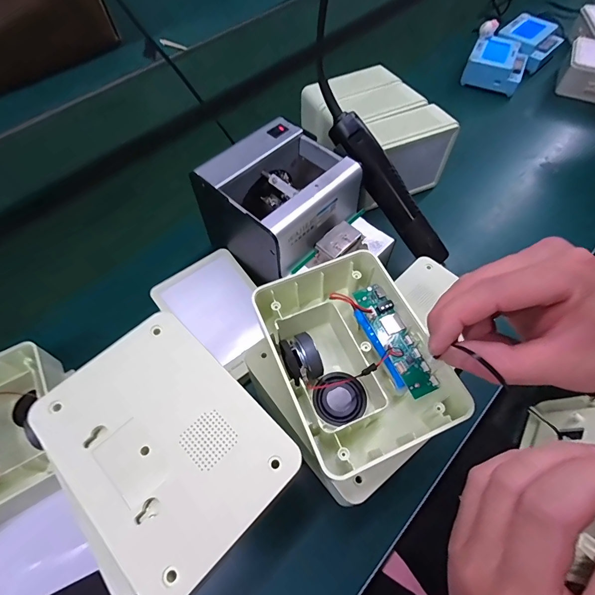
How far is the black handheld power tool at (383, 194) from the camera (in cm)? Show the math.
Edge pixels: (340, 115), (441, 263)
Real span parallel to the image plane ≈ 20.5 cm
Span in pixels = √((441 − 340)² + (263 − 115)²) = 179 px
Focal length ≈ 360 px
Depth = focal length × real span / span in pixels = 360 × 20.5 / 179 = 41.2 cm
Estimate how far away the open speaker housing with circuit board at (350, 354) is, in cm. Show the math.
Edge pixels: (283, 278), (403, 454)
Real span parallel to the image plane ≈ 16.0 cm
Span in pixels = √((403 − 283)² + (454 − 278)²) = 213 px
Depth = focal length × real span / span in pixels = 360 × 16.0 / 213 = 27.0 cm
